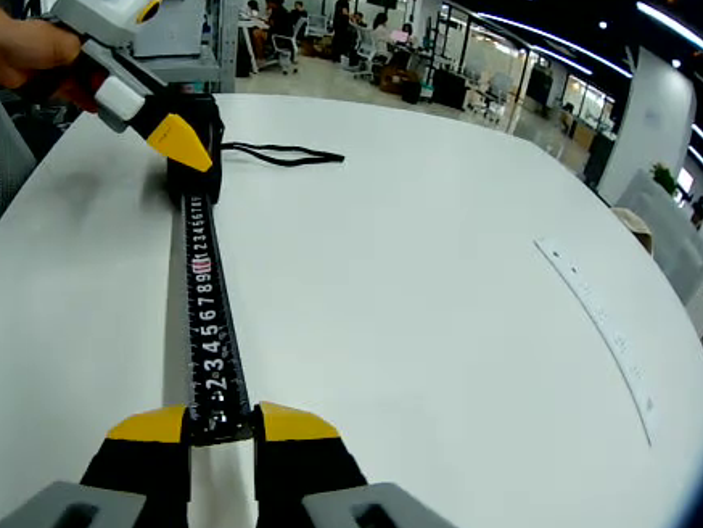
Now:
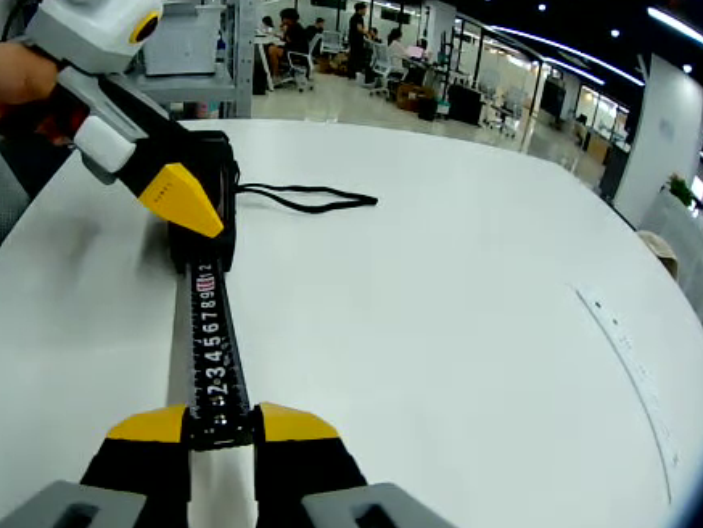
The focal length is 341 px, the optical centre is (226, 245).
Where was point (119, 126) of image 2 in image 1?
[132, 84]
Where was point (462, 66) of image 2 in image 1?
[448, 52]
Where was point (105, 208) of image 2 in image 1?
[107, 164]
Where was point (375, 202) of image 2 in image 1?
[342, 159]
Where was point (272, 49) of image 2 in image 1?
[257, 32]
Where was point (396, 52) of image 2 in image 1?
[381, 36]
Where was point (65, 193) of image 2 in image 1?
[71, 153]
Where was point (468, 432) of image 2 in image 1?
[427, 334]
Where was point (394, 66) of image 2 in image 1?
[379, 50]
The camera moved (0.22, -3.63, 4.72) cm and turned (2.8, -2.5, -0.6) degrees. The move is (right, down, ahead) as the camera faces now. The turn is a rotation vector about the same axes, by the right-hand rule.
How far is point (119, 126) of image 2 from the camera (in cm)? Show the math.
Match in image 1: (132, 84)
Lens distortion: too large to triangulate
Depth ≈ 17.5 cm
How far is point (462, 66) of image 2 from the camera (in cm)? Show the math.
Match in image 1: (448, 52)
Lens distortion: too large to triangulate
Depth ≈ 406.5 cm
